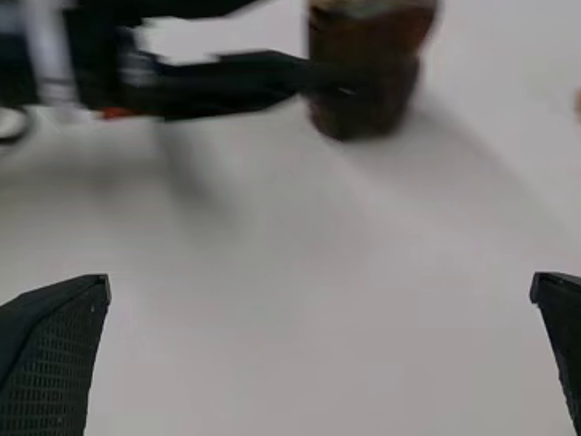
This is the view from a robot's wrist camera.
the depth at the surface at (80, 82)? Use centimetres.
25.3 centimetres.
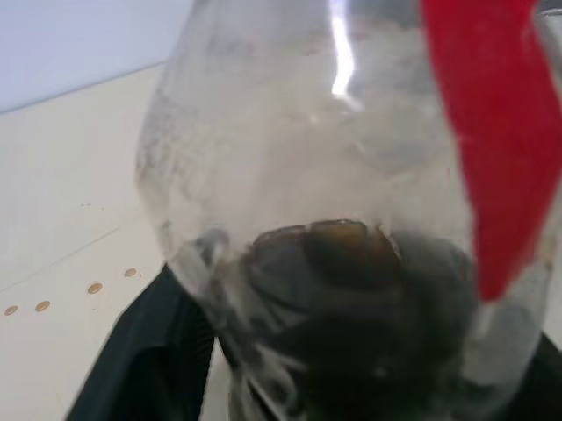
the depth at the surface at (5, 330)? Use centimetres.
17.0 centimetres.
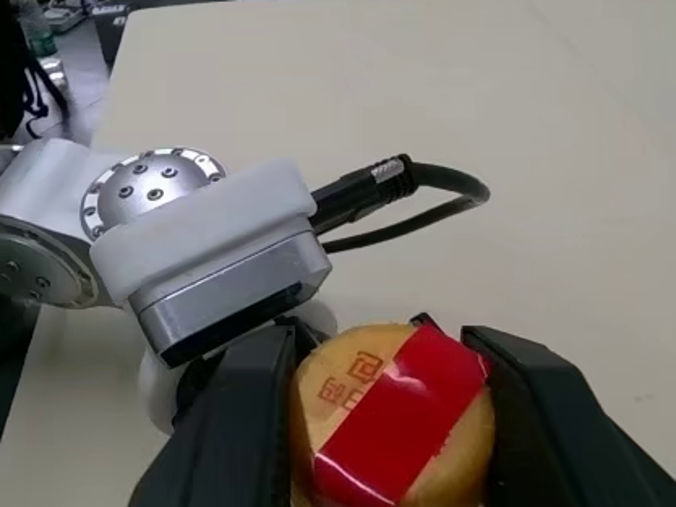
the depth at the surface at (268, 417)? Use centimetres.
6.9 centimetres.
